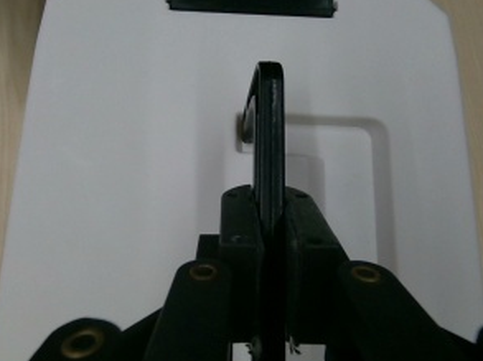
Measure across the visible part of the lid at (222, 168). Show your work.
Real span: about 15.6 cm
Edges: (14, 189), (465, 144)
Span in pixels = sqrt((465 - 14)^2 + (189 - 144)^2) = 453 px
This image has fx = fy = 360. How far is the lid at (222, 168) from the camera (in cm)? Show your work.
Depth = focal length * real span / span in pixels = 360 * 15.6 / 453 = 12.4 cm
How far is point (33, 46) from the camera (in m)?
0.292
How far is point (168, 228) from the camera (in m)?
0.113
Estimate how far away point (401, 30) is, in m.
0.137
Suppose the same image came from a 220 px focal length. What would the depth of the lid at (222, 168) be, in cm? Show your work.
Depth = focal length * real span / span in pixels = 220 * 15.6 / 453 = 7.6 cm
